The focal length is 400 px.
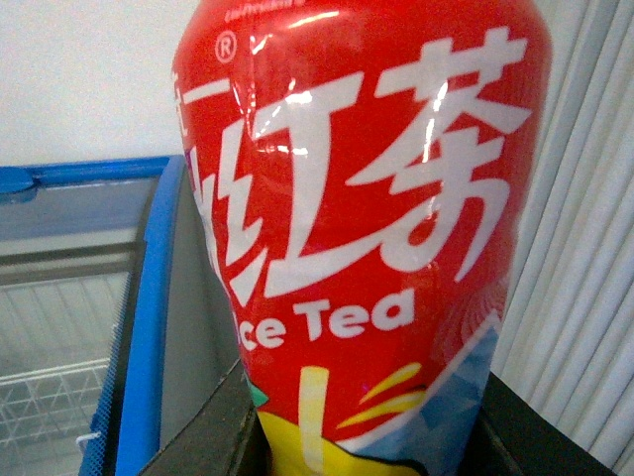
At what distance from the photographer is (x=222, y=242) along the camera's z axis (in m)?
0.07

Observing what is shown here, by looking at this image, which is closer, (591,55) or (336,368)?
(336,368)

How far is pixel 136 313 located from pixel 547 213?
507 mm

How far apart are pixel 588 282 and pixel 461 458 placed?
1.580 ft

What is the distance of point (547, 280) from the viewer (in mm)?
523

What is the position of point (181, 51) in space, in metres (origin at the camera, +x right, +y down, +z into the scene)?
(-0.023, -0.032, 0.066)

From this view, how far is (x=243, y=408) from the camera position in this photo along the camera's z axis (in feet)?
0.23

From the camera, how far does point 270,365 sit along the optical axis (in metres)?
0.06

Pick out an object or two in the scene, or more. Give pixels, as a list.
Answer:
- pale wall [90, 79]

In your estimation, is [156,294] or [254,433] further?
[156,294]

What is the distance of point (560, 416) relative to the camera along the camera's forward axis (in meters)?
0.52

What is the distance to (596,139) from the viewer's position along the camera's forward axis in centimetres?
43.6

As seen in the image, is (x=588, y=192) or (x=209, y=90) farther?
(x=588, y=192)

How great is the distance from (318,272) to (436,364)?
0.93 inches

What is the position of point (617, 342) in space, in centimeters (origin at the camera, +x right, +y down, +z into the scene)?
(32.8, 10.9, 42.7)

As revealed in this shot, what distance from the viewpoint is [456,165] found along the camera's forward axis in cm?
5.5

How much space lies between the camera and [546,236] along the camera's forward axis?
521 millimetres

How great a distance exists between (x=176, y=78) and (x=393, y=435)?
0.07 meters
